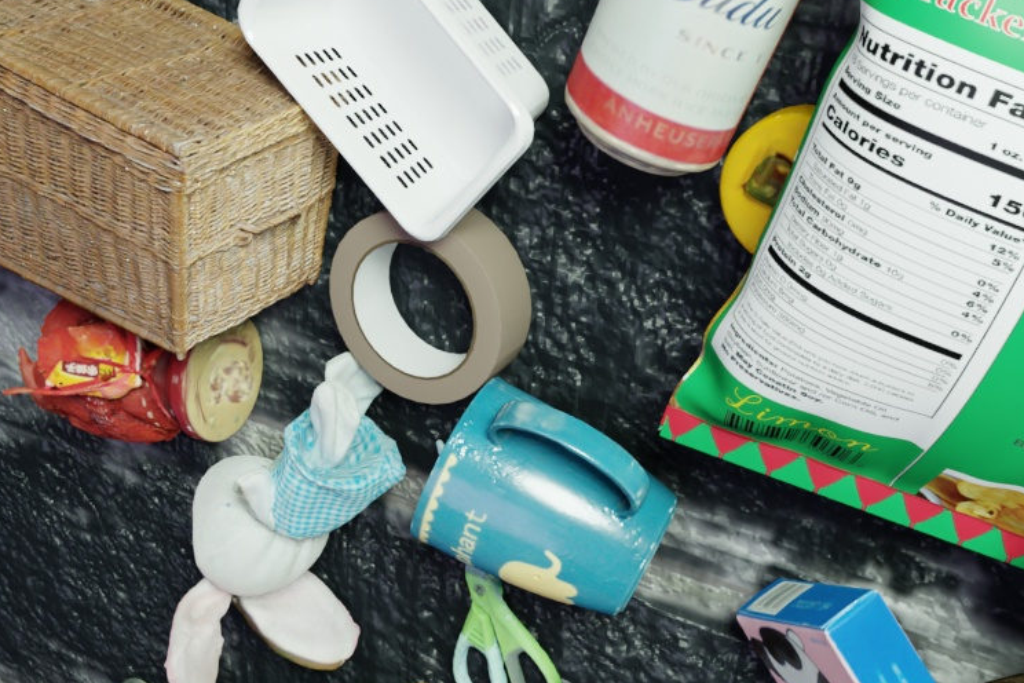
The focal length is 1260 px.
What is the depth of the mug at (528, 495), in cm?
57.3
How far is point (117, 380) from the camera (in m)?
0.61
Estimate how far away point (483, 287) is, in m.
0.58
